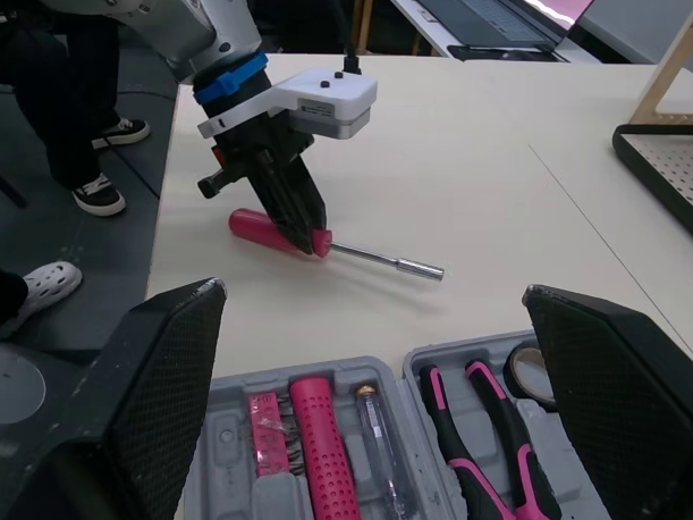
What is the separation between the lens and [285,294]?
1.038 feet

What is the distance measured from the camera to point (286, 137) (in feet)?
0.950

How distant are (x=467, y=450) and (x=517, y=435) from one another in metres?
0.029

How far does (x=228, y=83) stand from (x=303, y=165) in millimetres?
72

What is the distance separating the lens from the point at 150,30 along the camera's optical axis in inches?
10.01

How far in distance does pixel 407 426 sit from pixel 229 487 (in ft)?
0.319

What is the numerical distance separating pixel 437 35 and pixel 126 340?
1079 mm

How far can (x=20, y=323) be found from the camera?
102.7cm

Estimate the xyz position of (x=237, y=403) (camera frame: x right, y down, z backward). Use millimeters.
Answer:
(-62, 82, -252)

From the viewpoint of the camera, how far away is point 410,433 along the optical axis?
23.7 centimetres

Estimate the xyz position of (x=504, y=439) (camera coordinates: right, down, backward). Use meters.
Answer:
(0.088, 0.101, -0.248)

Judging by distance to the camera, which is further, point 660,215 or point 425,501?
point 660,215

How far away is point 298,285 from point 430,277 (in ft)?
0.316

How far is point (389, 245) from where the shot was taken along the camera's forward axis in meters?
0.365

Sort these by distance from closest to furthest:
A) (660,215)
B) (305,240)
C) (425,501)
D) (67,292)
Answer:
(425,501)
(305,240)
(660,215)
(67,292)

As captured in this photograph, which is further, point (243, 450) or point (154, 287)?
point (154, 287)

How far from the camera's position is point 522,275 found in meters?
0.363

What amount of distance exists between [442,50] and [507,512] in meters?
0.919

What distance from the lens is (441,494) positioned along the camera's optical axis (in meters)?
0.218

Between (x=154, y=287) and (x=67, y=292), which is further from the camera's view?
(x=67, y=292)

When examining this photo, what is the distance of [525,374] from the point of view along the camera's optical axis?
28.0cm

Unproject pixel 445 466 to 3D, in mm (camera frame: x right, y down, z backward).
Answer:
(51, 107, -229)

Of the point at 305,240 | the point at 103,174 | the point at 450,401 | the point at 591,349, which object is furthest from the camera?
the point at 103,174
